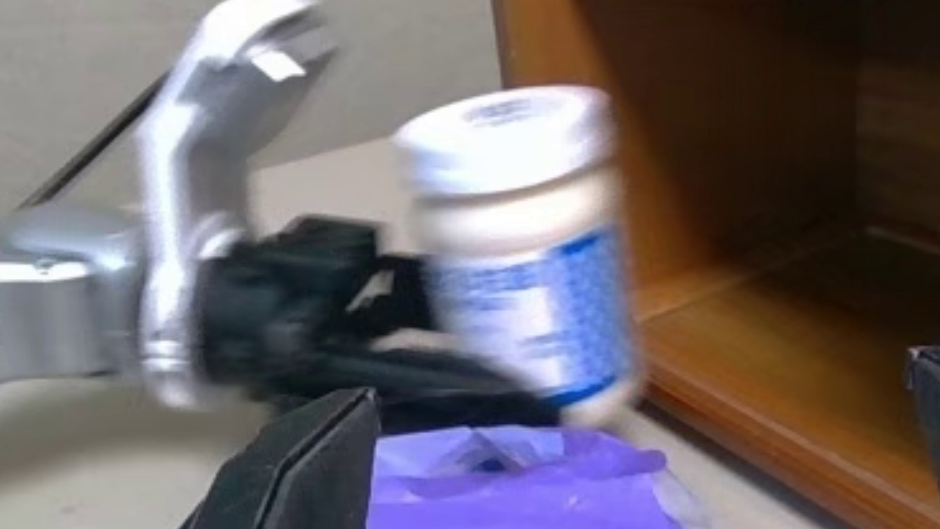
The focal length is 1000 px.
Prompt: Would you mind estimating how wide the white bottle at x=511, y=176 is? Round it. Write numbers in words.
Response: five centimetres

